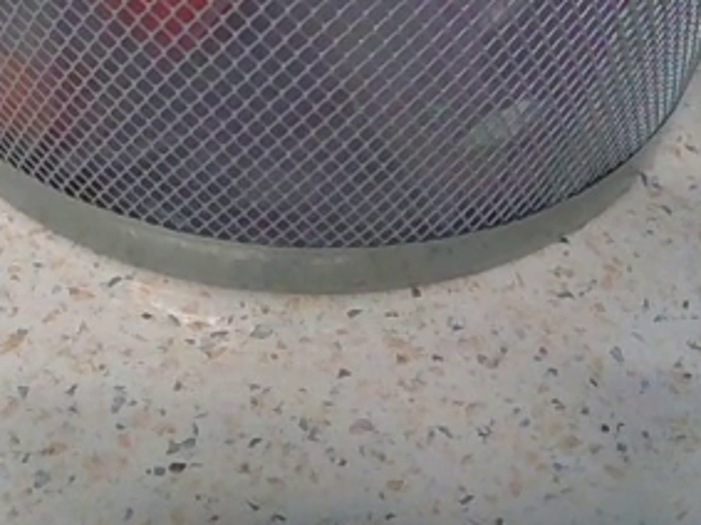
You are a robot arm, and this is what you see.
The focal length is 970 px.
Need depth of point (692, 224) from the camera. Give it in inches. 9.1 inches
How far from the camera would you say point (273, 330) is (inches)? 8.0 inches
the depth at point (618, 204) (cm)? 23.3 centimetres
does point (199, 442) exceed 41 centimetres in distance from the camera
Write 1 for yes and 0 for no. 0
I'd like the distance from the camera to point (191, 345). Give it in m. 0.199 metres
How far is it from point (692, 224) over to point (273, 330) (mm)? 104 millimetres
